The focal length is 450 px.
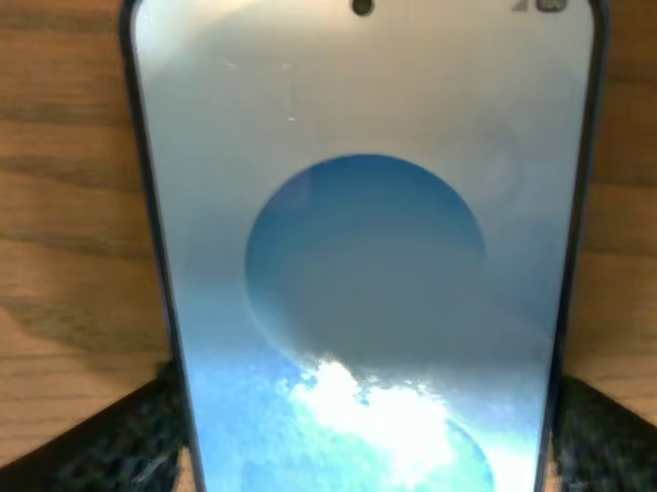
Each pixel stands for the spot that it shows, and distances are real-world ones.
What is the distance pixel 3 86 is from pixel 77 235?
0.028m

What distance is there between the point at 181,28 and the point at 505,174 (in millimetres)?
56

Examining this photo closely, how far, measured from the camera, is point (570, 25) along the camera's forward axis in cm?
6.6

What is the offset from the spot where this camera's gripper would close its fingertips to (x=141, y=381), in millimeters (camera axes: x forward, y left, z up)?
(5, 49, 5)

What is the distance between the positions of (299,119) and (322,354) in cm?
4.3

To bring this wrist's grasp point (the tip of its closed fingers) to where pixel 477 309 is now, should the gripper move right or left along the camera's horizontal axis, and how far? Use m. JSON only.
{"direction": "right", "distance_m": 0.019}

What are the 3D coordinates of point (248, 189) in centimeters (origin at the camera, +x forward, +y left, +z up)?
(7.6, 1.3, 0.9)

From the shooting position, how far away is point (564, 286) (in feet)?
0.261

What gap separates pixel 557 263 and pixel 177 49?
0.240 ft

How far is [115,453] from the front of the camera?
75 mm

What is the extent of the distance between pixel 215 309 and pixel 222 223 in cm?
1.7

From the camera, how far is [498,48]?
66 mm

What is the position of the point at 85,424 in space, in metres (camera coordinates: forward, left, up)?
(0.074, 0.038, -0.028)

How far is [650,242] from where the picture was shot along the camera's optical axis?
0.268 ft

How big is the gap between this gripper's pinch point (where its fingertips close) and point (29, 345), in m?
0.072

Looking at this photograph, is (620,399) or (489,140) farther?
(620,399)

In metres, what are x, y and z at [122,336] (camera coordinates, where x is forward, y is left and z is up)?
(0.097, 0.042, -0.019)

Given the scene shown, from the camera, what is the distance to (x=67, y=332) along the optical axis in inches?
3.82

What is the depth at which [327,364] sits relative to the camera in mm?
85

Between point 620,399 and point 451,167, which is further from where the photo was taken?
point 620,399

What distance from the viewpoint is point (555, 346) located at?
0.083 meters

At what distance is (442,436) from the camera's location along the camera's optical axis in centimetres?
8.7
